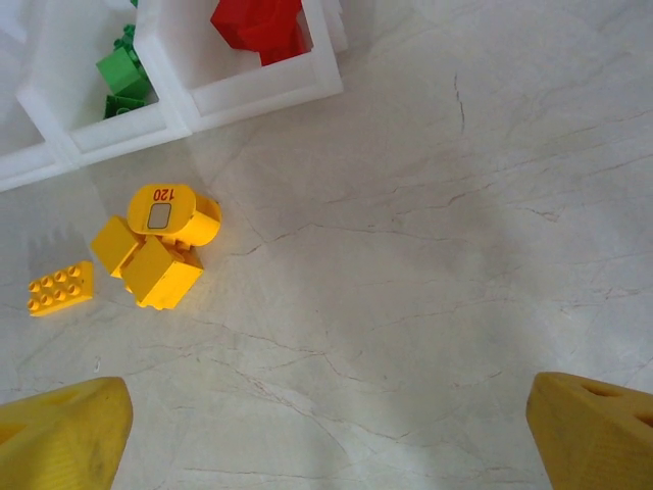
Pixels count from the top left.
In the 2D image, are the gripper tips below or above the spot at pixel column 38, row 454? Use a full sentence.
The gripper tips appear above the spot at pixel column 38, row 454 in the 2D image.
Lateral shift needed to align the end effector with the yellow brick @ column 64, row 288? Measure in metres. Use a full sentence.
Seen from the wrist camera, the yellow brick @ column 64, row 288 is offset from the fingertips by 0.219 metres left.
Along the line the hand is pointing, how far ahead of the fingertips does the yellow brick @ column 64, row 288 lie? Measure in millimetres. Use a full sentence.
For the fingertips to be even with the yellow brick @ column 64, row 288, the arm must advance 215 millimetres.
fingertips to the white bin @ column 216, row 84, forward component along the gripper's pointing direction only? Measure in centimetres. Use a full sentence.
Only counting the approach direction, the white bin @ column 216, row 84 is forward of the fingertip plane by 22.5 centimetres.
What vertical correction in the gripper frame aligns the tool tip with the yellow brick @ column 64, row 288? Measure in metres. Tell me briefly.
The gripper should go 0.107 metres down.
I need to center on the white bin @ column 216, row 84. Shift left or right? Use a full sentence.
With respect to the fingers, the white bin @ column 216, row 84 is located on the left.
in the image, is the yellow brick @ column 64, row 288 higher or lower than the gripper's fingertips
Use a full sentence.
The yellow brick @ column 64, row 288 is higher in the image.
